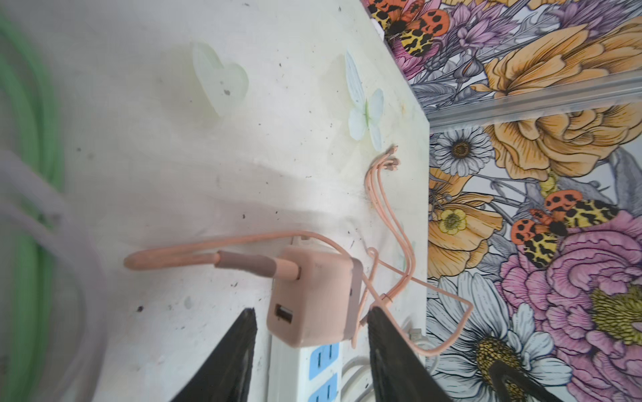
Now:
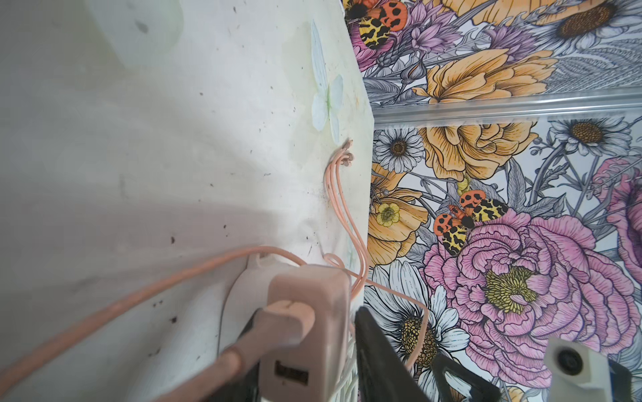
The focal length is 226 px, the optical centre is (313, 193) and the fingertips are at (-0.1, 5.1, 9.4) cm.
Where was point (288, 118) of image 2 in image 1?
[325, 132]
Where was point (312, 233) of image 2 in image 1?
[353, 229]
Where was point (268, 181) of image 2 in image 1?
[309, 182]
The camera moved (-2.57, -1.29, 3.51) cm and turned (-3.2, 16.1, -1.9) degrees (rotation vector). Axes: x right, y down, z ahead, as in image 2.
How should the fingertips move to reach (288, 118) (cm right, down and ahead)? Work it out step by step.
Same point in image 1: (325, 132)
Lens distortion: small
Corrected for the turn = (325, 132) rotated by (3.2, -16.1, 1.9) degrees = (263, 116)
Shift in x = 263 − 288 = -25 px
Pixels from centre = 263 − 313 = -50 px
Depth = (focal length × move right − pixels from centre × move ahead) / shift = (226 × (-2.57) − (-50) × 3.51) / (-25) = (-580.82 − (-175.5)) / (-25) = -405.32 / (-25) = 16.2 cm
Right of the camera ≈ -1.8 cm
Down from the camera ≈ -5.0 cm
Offset = (right, down, depth) − fingertips = (-1.8, -5.0, 16.2) − (-0.1, 5.1, 9.4) = (-1.7, -10.1, 6.8) cm
Between the fingers? no
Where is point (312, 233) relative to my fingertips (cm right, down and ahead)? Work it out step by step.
Same point in image 1: (353, 229)
Lens distortion: small
Corrected for the turn = (353, 229) rotated by (3.2, -16.1, 1.9) degrees = (288, 216)
Shift in x = 288 − 312 = -24 px
Pixels from centre = 288 − 313 = -25 px
Depth = (focal length × move right − pixels from centre × move ahead) / shift = (226 × (-2.57) − (-25) × 3.51) / (-24) = (-580.82 − (-87.75)) / (-24) = -493.07 / (-24) = 20.5 cm
Right of the camera ≈ -0.1 cm
Down from the camera ≈ 3.4 cm
Offset = (right, down, depth) − fingertips = (-0.1, 3.4, 20.5) − (-0.1, 5.1, 9.4) = (0.0, -1.7, 11.1) cm
Between the fingers? no
